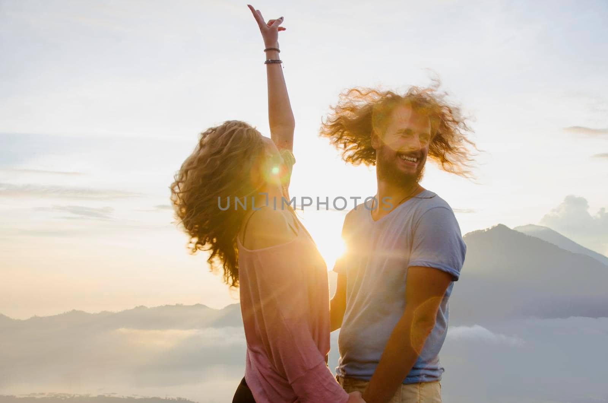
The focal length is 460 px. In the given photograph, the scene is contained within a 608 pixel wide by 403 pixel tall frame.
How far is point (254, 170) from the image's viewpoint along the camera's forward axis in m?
2.40

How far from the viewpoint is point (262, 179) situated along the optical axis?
2.43 metres

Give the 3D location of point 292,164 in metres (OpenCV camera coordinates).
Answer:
(-0.08, -0.26, 3.23)

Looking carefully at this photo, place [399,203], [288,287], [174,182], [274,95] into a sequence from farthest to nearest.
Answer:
1. [274,95]
2. [399,203]
3. [174,182]
4. [288,287]

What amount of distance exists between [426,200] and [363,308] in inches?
31.0

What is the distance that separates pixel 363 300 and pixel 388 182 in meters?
0.87

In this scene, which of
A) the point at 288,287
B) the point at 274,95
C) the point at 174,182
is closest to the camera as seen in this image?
the point at 288,287

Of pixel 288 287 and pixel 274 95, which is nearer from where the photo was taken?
pixel 288 287

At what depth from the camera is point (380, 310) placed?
2783mm

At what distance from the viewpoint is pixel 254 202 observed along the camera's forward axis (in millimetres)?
2355

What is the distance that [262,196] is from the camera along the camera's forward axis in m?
2.37

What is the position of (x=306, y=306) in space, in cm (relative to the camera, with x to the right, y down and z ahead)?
(1, 51, 222)

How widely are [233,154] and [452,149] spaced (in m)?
2.39

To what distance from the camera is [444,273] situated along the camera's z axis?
2518 mm

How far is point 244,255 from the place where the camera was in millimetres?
2262

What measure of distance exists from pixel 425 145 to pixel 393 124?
34 centimetres

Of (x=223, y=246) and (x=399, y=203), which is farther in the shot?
(x=399, y=203)

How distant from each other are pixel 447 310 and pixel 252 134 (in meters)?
1.69

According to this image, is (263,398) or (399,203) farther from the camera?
(399,203)

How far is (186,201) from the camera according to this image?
2400 millimetres

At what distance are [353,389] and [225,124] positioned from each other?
71.1 inches

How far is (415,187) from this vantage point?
3.13m

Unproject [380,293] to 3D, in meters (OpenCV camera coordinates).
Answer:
(0.47, 0.56, 2.79)
